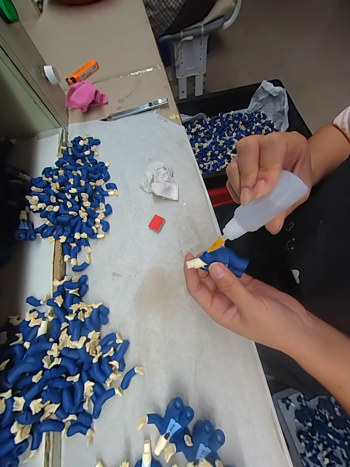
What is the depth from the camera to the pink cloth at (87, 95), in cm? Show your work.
Edge pixels: (66, 99), (108, 99)
Physical size parallel to the image plane ≈ 8.2 cm
Apparent size = 108 − 66 = 42 px
Focal length ≈ 190 px
Distance = focal length × physical size / apparent size = 190 × 8.2 / 42 = 37.1 cm
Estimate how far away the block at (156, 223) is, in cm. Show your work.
Edge pixels: (160, 216), (152, 230)
Physical size parallel to the image plane ≈ 2.4 cm
Apparent size = √((160 − 152)² + (230 − 216)²) = 16 px
Distance = focal length × physical size / apparent size = 190 × 2.4 / 16 = 28.5 cm
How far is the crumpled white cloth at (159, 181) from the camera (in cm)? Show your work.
Edge pixels: (139, 184), (178, 196)
Physical size parallel to the image plane ≈ 6.6 cm
Apparent size = √((178 − 139)² + (196 − 184)²) = 41 px
Distance = focal length × physical size / apparent size = 190 × 6.6 / 41 = 30.6 cm
